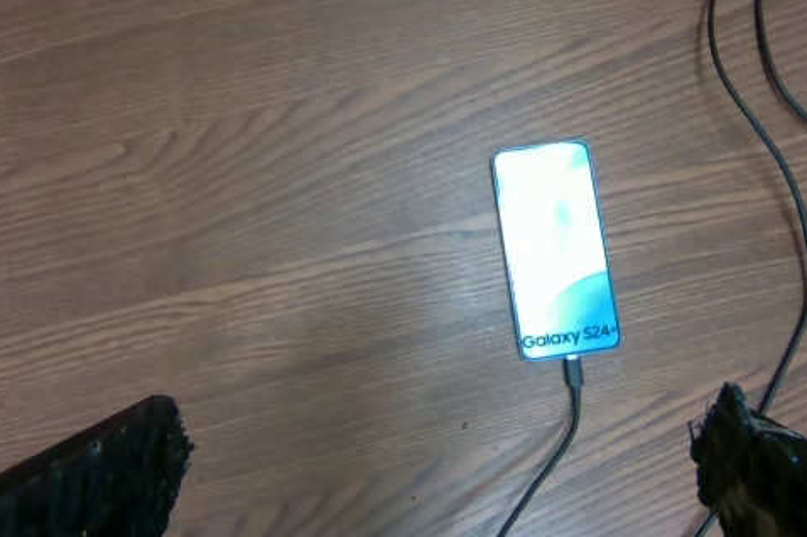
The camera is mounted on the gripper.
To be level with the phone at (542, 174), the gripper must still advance 32.1 centimeters.
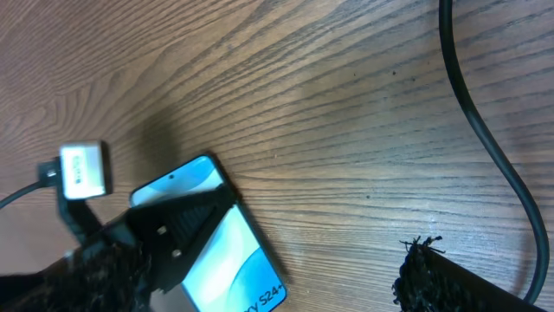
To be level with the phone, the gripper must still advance 10.1 centimeters.
